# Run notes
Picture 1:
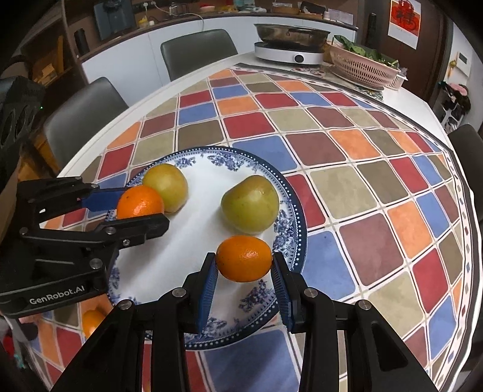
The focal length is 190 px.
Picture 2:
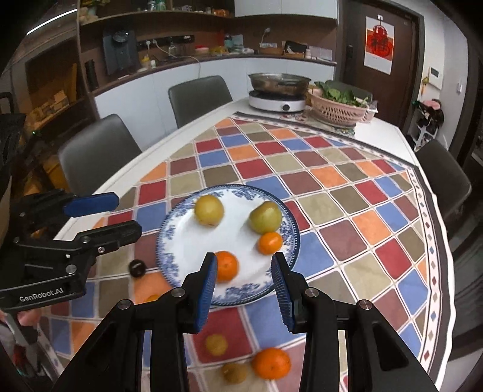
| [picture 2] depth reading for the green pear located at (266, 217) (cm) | 25.6 |
